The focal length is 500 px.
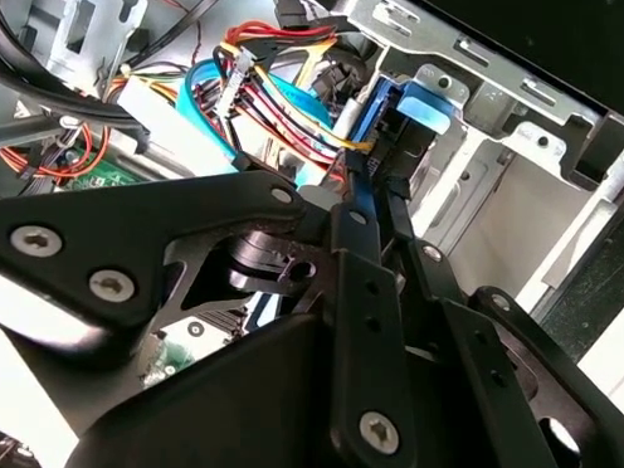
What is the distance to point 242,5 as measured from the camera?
11.66 inches

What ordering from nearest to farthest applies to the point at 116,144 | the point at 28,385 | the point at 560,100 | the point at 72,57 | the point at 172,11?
the point at 28,385, the point at 560,100, the point at 72,57, the point at 172,11, the point at 116,144

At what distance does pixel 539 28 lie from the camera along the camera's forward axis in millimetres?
129

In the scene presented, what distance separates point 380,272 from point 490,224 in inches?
7.95

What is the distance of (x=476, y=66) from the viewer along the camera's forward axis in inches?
5.50

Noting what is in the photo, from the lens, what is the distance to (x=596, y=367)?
1.167 ft

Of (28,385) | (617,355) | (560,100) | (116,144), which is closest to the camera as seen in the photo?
(28,385)

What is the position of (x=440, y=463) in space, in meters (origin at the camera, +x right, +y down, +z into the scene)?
(0.019, 0.034, 0.073)

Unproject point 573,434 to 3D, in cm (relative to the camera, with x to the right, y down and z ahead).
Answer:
(5.0, 3.9, 9.3)

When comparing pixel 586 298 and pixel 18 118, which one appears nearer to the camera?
pixel 586 298

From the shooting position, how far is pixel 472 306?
0.382 feet

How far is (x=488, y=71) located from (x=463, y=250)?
0.611 feet

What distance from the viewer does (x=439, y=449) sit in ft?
0.25

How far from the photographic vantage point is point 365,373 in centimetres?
7.3

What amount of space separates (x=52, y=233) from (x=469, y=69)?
117 mm

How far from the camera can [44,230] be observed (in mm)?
75

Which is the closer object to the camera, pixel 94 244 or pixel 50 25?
pixel 94 244

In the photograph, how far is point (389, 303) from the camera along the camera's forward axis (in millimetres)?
91

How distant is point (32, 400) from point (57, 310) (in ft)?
0.04

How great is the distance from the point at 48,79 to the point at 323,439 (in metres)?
0.23

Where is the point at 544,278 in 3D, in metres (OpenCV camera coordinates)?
(0.076, 0.015, 0.159)

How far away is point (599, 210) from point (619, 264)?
1.8cm

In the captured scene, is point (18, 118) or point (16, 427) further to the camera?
point (18, 118)
